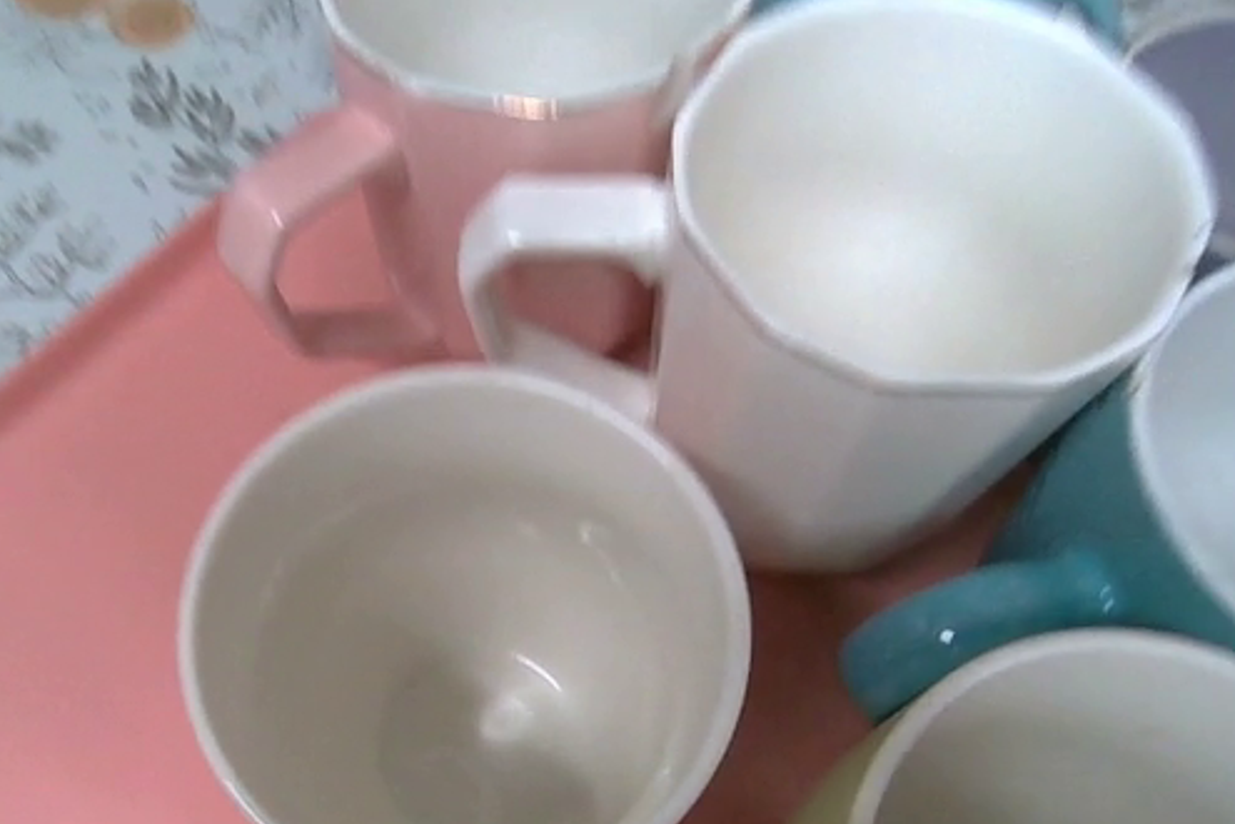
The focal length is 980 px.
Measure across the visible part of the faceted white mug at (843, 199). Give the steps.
True size ≈ 8.2 cm
Opposite edges: (722, 61), (1050, 434)
Size in the image = √((1050 − 722)² + (434 − 61)²) = 497 px
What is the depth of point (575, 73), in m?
0.22
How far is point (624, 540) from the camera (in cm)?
16.4
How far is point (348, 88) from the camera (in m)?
0.18
